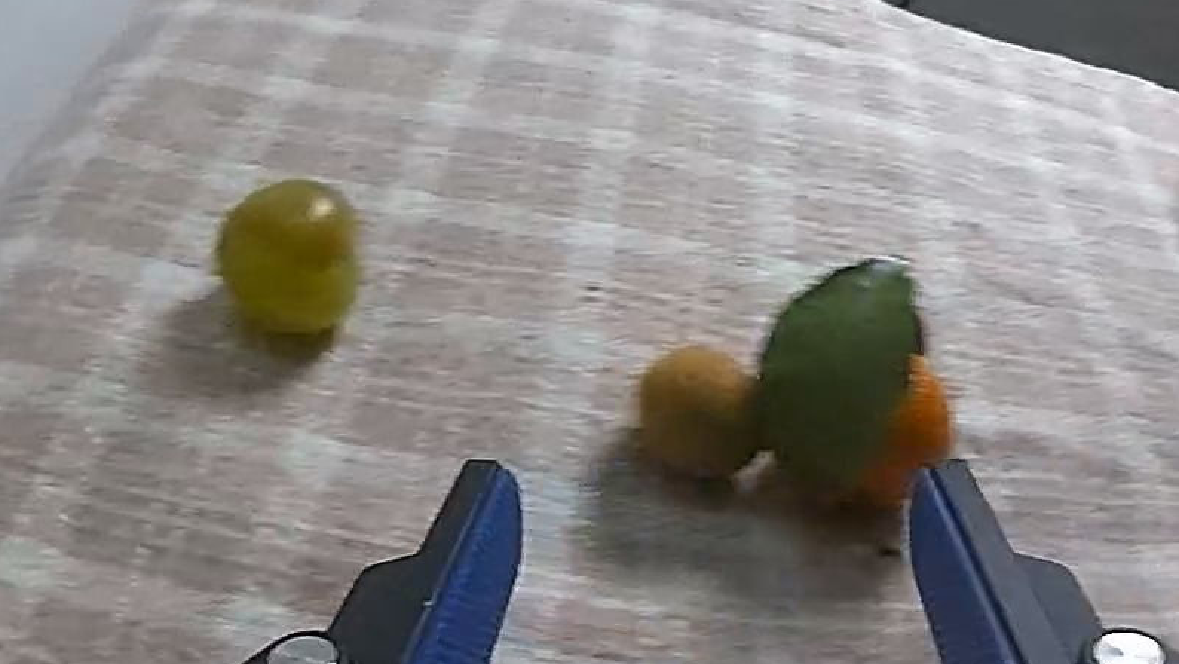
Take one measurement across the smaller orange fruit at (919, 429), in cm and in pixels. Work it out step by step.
Actual size ~ 2.8 cm
Edges: (887, 506), (940, 382)
Size in the image = sqrt((940 - 887)**2 + (506 - 382)**2) = 135 px
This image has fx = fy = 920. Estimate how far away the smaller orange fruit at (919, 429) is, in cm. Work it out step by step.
Distance = focal length * actual size / size in the image = 920 * 2.8 / 135 = 19.1 cm
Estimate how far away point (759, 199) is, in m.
0.258
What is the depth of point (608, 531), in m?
0.171
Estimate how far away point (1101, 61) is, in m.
0.692
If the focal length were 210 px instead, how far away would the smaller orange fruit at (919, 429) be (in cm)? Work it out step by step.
Distance = focal length * actual size / size in the image = 210 * 2.8 / 135 = 4.4 cm
